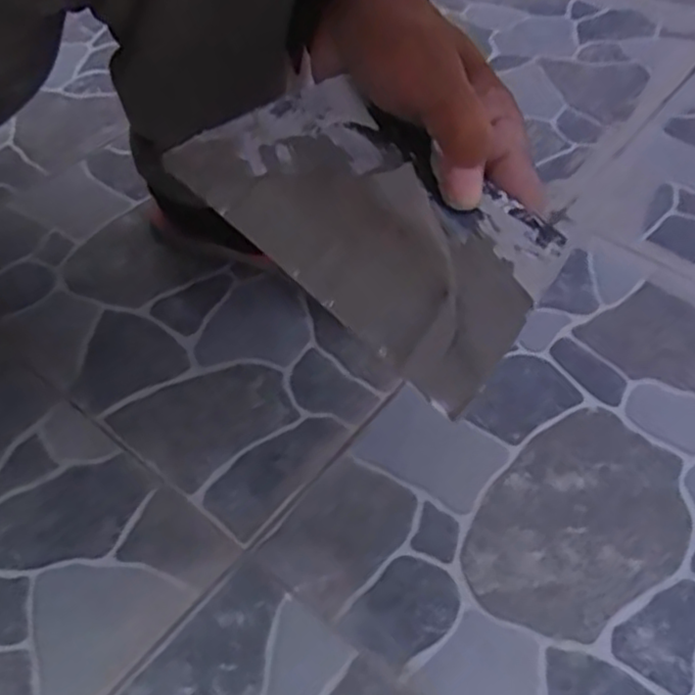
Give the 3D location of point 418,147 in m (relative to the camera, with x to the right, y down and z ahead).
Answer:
(0.028, -0.079, 0.277)

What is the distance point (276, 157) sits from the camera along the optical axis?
0.267 meters

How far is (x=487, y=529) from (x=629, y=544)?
3.51 inches

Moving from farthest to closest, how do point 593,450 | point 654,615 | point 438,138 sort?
1. point 593,450
2. point 654,615
3. point 438,138

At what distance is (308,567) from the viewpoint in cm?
43.4

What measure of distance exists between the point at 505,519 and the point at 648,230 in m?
0.314

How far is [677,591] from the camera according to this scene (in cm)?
42.5

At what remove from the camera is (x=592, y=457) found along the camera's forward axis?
0.476 metres

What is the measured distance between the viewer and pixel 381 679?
15.59 inches

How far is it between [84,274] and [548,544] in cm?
42.2

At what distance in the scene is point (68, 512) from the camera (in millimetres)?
458

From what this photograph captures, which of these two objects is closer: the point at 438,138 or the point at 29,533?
the point at 438,138

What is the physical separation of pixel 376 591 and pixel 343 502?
62 mm

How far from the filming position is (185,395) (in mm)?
516

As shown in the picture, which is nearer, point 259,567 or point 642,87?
point 259,567

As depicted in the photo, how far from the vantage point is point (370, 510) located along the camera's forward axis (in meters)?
0.455

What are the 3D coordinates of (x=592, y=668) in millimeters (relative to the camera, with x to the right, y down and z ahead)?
(140, 183, 398)

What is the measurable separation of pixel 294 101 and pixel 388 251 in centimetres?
8.3

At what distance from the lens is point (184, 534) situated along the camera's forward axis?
44.9 cm

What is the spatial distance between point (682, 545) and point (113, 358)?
16.46 inches

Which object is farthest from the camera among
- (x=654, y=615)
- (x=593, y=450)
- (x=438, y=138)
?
(x=593, y=450)

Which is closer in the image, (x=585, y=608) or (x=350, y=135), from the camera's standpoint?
(x=350, y=135)

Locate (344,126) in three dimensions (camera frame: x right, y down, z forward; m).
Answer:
(-0.001, -0.089, 0.282)
